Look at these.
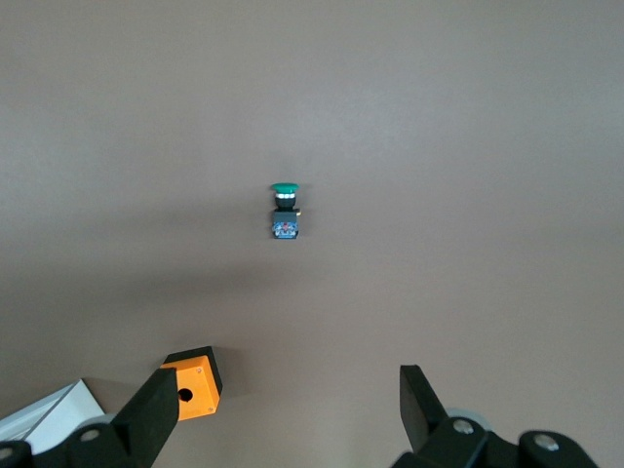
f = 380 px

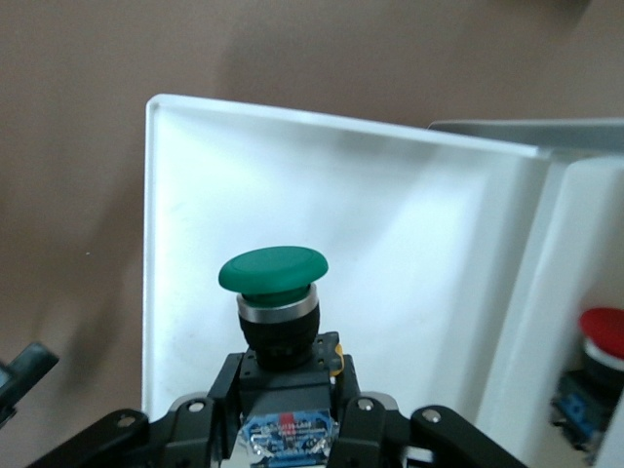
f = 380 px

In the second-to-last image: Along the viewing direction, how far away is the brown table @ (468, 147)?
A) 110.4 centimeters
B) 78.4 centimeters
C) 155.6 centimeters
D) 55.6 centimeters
D)
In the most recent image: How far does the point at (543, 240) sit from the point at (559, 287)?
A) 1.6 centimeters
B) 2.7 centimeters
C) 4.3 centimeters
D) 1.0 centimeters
B)
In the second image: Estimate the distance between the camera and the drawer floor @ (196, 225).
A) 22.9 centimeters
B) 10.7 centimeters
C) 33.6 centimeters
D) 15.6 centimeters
A)
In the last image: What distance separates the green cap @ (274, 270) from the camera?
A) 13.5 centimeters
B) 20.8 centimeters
A)
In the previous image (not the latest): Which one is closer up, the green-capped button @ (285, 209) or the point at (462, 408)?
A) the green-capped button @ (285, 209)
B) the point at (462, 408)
A)
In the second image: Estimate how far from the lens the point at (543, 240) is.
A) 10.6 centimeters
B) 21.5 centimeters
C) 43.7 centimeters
B)
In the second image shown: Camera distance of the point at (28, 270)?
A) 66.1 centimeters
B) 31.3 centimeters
B)
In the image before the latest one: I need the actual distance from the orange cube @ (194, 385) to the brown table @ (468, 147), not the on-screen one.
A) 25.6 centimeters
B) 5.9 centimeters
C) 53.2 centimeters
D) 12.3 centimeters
C)
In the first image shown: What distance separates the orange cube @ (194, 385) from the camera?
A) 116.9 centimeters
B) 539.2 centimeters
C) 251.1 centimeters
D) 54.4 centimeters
D)
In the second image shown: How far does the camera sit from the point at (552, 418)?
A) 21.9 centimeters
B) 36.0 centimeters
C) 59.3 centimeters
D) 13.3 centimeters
A)
